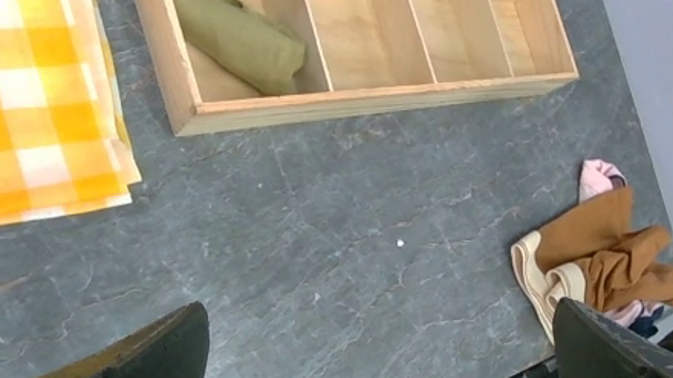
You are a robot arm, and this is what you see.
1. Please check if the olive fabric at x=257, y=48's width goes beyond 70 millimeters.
No
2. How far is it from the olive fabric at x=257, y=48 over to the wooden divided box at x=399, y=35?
Approximately 159 millimeters
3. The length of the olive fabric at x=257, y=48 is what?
Approximately 92 millimeters
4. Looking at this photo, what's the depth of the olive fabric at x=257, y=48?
Approximately 435 millimeters
